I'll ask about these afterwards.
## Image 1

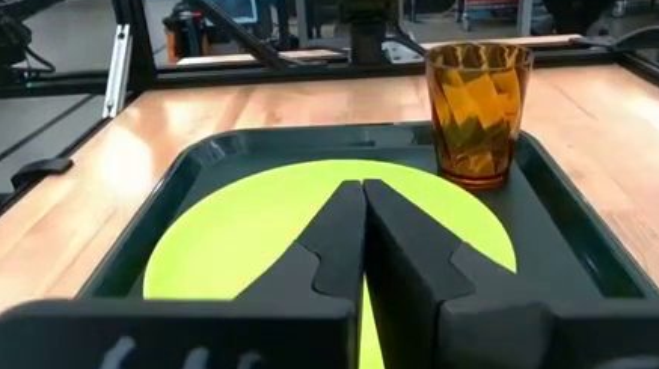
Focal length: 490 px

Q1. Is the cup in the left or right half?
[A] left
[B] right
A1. B

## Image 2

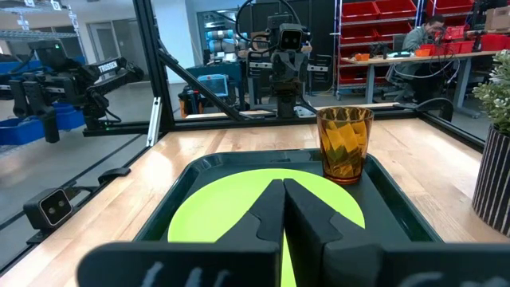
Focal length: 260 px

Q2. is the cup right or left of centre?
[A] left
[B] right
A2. B

